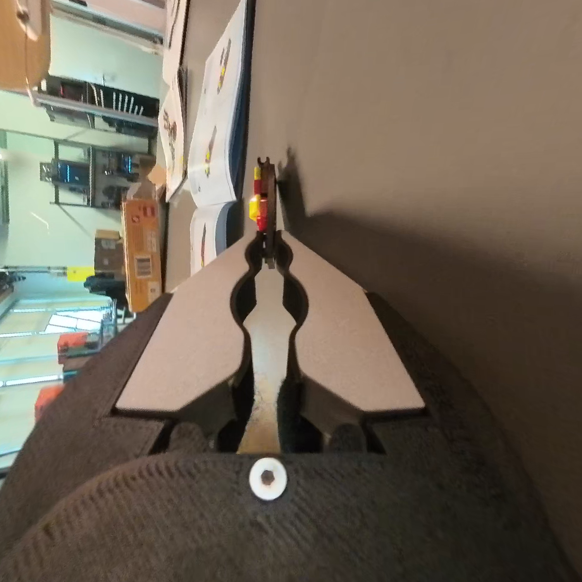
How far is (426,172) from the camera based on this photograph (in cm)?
8.9

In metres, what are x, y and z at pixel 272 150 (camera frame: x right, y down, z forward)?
(-0.011, -0.078, 0.165)

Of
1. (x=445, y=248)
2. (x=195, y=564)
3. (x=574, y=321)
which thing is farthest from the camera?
(x=445, y=248)

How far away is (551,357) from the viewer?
6.8 cm

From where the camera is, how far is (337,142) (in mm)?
120

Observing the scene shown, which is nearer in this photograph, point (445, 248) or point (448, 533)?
point (448, 533)

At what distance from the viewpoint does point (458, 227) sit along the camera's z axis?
8.2 centimetres

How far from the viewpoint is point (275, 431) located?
0.548ft

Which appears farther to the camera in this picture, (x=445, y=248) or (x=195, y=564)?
(x=445, y=248)

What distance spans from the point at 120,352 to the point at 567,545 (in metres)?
0.100

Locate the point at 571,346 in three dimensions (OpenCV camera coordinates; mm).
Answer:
(53, 10, 65)

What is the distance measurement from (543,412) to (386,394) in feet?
0.102

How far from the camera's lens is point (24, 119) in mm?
4339

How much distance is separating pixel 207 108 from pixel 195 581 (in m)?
0.284

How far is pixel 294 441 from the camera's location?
15.1 centimetres

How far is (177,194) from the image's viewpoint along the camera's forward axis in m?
0.385

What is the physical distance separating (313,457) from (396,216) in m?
0.073

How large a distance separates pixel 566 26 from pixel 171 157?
420mm

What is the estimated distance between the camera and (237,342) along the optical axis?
0.261 feet

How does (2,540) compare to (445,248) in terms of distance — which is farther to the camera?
(445,248)

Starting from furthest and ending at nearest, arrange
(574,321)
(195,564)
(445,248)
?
1. (445,248)
2. (574,321)
3. (195,564)

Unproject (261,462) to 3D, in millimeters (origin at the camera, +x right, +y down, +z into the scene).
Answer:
(-5, 28, 54)
